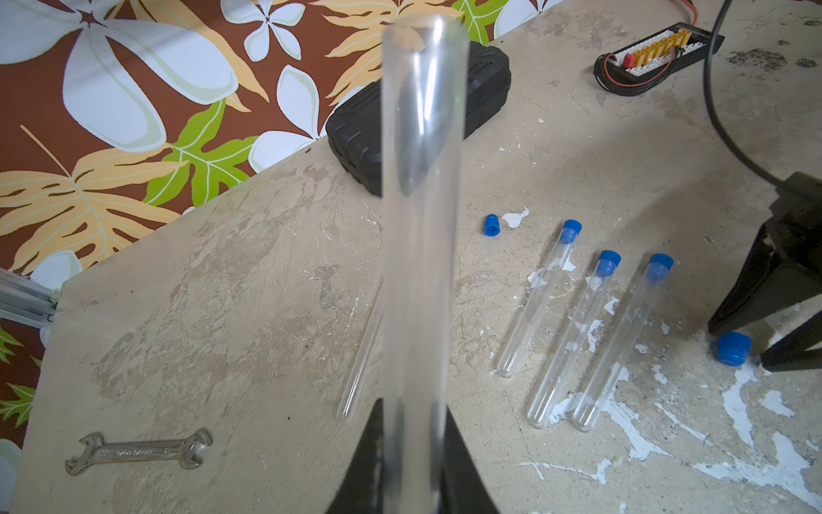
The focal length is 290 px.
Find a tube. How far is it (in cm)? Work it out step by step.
Location: (646, 293)
Endpoints: (579, 429), (666, 255)
Apparent span = sqrt((666 - 579)^2 + (429 - 255)^2) = 195 px
Physical span ≈ 15.9 cm
Depth = focal length * physical span / apparent span = 290 * 15.9 / 195 = 23.6 cm
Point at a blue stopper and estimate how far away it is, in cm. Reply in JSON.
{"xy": [734, 343], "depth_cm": 21.0}
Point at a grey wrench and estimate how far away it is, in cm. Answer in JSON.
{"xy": [178, 448], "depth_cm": 26.4}
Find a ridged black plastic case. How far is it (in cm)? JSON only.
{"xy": [352, 125], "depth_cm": 36.1}
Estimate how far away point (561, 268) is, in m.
0.280
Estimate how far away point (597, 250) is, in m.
0.282
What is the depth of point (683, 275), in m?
0.254
